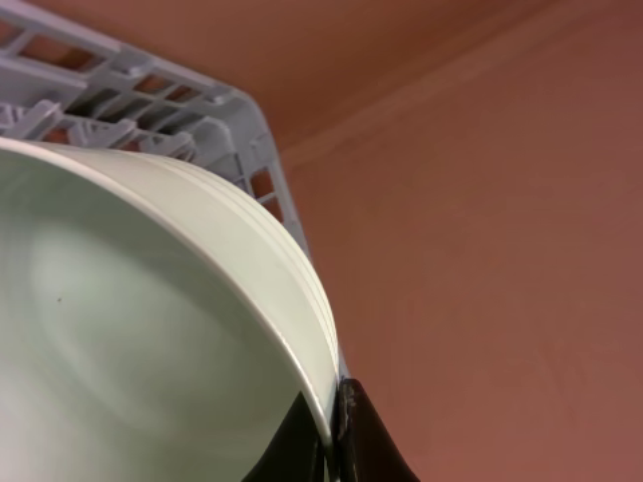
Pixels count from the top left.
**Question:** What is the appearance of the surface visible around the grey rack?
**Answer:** The surface is a plain reddish-brown or orange-brown colour.

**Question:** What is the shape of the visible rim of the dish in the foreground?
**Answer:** The visible rim forms a smooth, rounded curve.

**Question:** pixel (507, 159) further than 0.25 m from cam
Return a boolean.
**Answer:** true

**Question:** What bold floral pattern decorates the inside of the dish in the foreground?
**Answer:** The inside of the dish has no floral pattern; it is a plain, pale greenish colour.

